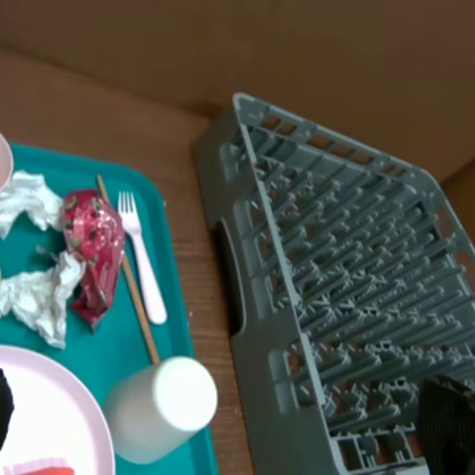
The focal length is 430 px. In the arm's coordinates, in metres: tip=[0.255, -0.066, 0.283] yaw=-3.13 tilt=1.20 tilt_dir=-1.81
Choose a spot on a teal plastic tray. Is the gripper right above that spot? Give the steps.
Teal plastic tray: at (103, 356)
Where the gripper would land: below the picture
Error right in the picture ≈ 0.062 m
Error up in the picture ≈ 0.124 m
Picture right, in the arm's axes = (cos(yaw), sin(yaw)) = (cos(-3.13), sin(-3.13)) = (-1.000, -0.012)
Picture up, in the arm's axes = (-sin(yaw), cos(yaw)) = (0.012, -1.000)
Move = error right × picture right + error up × picture up = 0.062 × (-1.000, -0.012) + 0.124 × (0.012, -1.000) = (-0.061, -0.125) m
Goal = tip + move = (0.255, -0.066) + (-0.061, -0.125) = (0.194, -0.191) m
Length of the move = √((-0.061)² + (-0.125)²) = 0.139 m
Lined up (within 0.02 m)? 0.139 ≥ 0.02, so no
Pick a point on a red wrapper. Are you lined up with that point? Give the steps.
Red wrapper: at (95, 235)
Where the gripper would land: below the picture
Error right in the picture ≈ 0.020 m
Error up in the picture ≈ 0.215 m
Picture right, in the arm's axes = (cos(yaw), sin(yaw)) = (cos(-3.13), sin(-3.13)) = (-1.000, -0.012)
Picture up, in the arm's axes = (-sin(yaw), cos(yaw)) = (0.012, -1.000)
Move = error right × picture right + error up × picture up = 0.020 × (-1.000, -0.012) + 0.215 × (0.012, -1.000) = (-0.017, -0.215) m
Goal = tip + move = (0.255, -0.066) + (-0.017, -0.215) = (0.238, -0.281) m
Length of the move = √((-0.017)² + (-0.215)²) = 0.216 m
Lined up (within 0.02 m)? 0.216 ≥ 0.02, so no
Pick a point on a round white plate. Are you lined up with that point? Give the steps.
Round white plate: at (57, 426)
Where the gripper would land: below the picture
Error right in the picture ≈ 0.035 m
Error up in the picture ≈ 0.059 m
Picture right, in the arm's axes = (cos(yaw), sin(yaw)) = (cos(-3.13), sin(-3.13)) = (-1.000, -0.012)
Picture up, in the arm's axes = (-sin(yaw), cos(yaw)) = (0.012, -1.000)
Move = error right × picture right + error up × picture up = 0.035 × (-1.000, -0.012) + 0.059 × (0.012, -1.000) = (-0.034, -0.059) m
Goal = tip + move = (0.255, -0.066) + (-0.034, -0.059) = (0.221, -0.125) m
Length of the move = √((-0.034)² + (-0.059)²) = 0.068 m
Lined up (within 0.02 m)? 0.068 ≥ 0.02, so no
